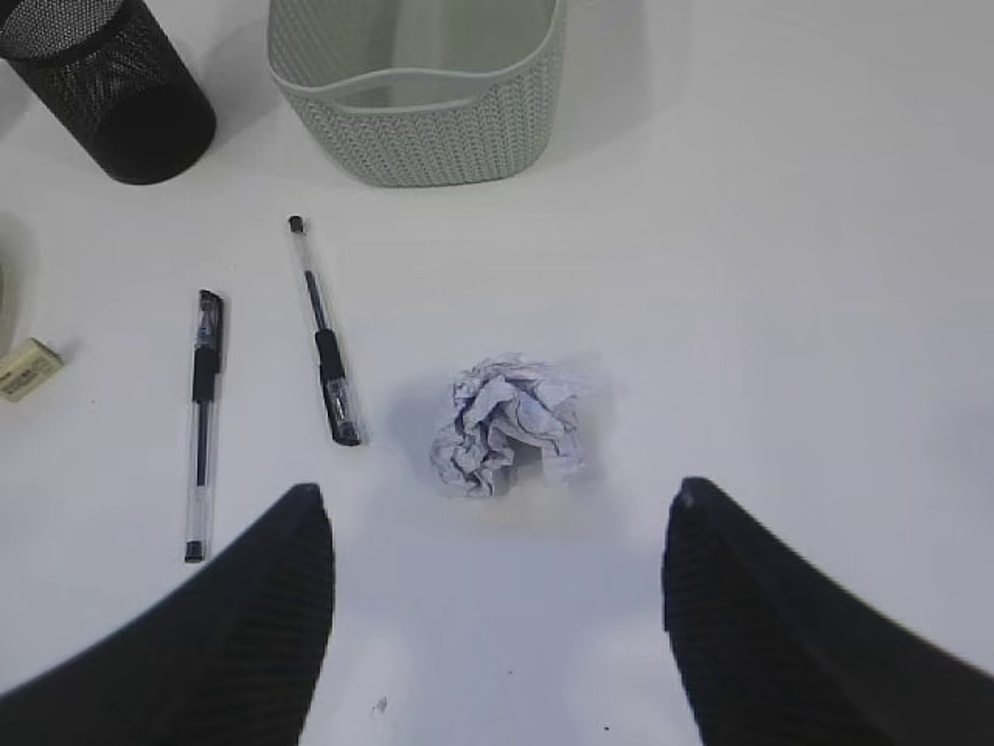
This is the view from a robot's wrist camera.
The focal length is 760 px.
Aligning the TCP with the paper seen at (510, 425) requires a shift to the right.
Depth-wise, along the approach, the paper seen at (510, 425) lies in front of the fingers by 187 millimetres.
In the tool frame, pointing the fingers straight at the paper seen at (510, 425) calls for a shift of 11 millimetres right and 96 millimetres down.
